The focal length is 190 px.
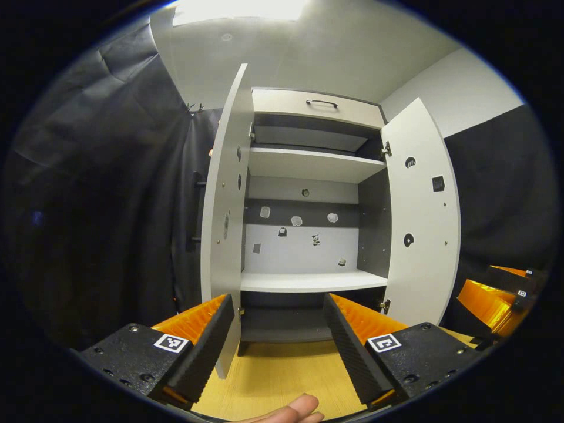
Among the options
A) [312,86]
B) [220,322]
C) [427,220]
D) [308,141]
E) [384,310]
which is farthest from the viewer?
[312,86]

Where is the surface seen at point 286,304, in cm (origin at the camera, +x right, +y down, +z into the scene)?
(2.4, 47.8, 75.5)

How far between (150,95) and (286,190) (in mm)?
779

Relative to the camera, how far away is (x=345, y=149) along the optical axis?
0.809m

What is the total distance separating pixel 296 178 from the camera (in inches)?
32.00

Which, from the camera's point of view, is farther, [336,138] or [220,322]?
[336,138]

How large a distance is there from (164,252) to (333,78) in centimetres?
218.8

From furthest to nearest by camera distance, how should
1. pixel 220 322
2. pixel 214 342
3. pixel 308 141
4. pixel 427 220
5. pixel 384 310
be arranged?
1. pixel 308 141
2. pixel 384 310
3. pixel 427 220
4. pixel 220 322
5. pixel 214 342

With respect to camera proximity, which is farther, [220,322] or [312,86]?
[312,86]

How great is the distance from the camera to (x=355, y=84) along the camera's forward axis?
4.750 feet

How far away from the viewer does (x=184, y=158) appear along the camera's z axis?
926mm

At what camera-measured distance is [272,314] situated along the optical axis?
66.8 centimetres

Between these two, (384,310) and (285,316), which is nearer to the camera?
(384,310)

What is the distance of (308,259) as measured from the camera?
2.570 feet

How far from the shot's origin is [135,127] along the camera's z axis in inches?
18.37

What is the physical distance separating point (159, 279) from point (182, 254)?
0.200m

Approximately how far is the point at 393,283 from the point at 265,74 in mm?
2084

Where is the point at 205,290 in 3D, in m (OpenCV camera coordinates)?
(-0.106, 0.124, 0.223)

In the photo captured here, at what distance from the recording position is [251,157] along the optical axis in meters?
0.586

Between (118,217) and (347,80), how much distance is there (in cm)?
220.7

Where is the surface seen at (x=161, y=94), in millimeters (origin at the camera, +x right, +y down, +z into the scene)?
(-538, -604, 550)

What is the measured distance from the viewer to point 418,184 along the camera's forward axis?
1.319 ft

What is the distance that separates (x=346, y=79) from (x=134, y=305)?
2.511m
